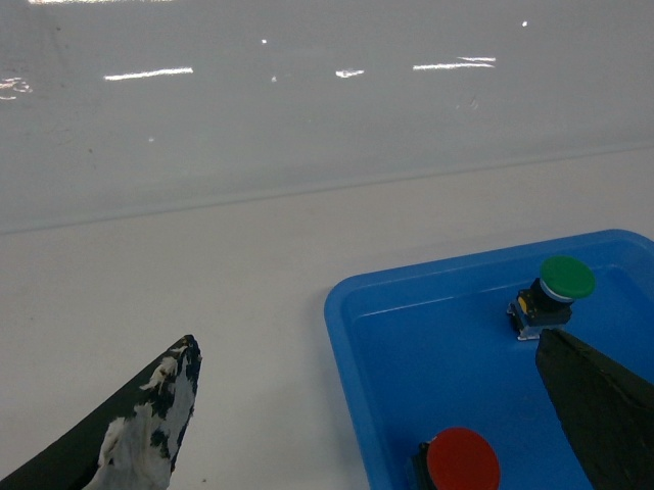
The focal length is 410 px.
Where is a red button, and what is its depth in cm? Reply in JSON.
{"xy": [462, 461], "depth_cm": 21.6}
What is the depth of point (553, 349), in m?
0.099
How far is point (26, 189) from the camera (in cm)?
41.3
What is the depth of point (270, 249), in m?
0.411
